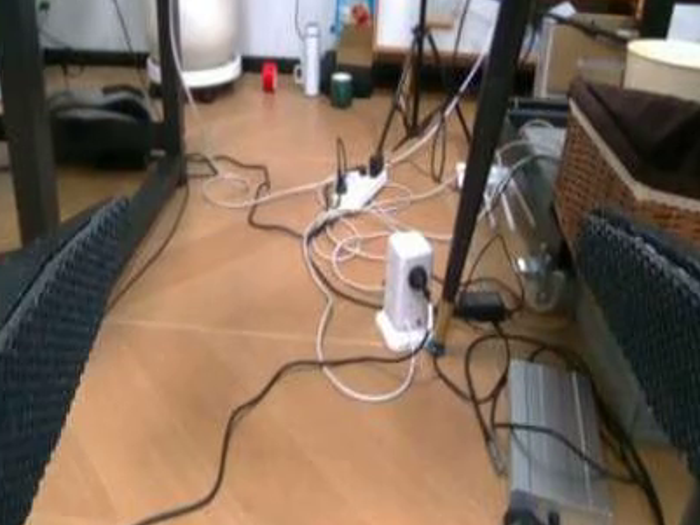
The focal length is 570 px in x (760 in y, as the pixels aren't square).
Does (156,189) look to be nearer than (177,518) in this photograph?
No

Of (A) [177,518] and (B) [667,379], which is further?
(A) [177,518]

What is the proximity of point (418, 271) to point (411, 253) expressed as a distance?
0.029 m

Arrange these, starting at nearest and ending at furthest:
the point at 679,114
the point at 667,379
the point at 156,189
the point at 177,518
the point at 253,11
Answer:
the point at 667,379
the point at 177,518
the point at 679,114
the point at 156,189
the point at 253,11

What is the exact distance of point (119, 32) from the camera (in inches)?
97.56

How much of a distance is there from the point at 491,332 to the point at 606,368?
0.219 meters

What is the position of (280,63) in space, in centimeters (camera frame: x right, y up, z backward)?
(-31.7, 68.5, -253.7)

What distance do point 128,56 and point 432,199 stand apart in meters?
1.624

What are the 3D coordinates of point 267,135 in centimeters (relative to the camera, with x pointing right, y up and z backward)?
(-29.2, 34.3, -199.3)

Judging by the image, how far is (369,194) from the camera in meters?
1.620

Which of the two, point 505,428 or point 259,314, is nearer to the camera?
point 505,428

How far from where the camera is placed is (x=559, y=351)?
1.137 m

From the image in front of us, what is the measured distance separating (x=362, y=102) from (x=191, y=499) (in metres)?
1.681

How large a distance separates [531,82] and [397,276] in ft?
4.476

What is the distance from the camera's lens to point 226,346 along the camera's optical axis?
43.67 inches

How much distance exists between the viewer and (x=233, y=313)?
3.921ft

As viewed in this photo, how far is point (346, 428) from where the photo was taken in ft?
3.201

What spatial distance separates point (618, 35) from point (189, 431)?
1.742 metres

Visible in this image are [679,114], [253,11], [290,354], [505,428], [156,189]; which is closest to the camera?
[505,428]

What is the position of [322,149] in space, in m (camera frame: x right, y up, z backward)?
(-0.093, 0.289, -1.897)

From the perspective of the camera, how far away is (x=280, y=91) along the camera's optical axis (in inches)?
93.77

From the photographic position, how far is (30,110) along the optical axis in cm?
82.6

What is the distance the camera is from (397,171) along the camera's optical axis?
1789 mm
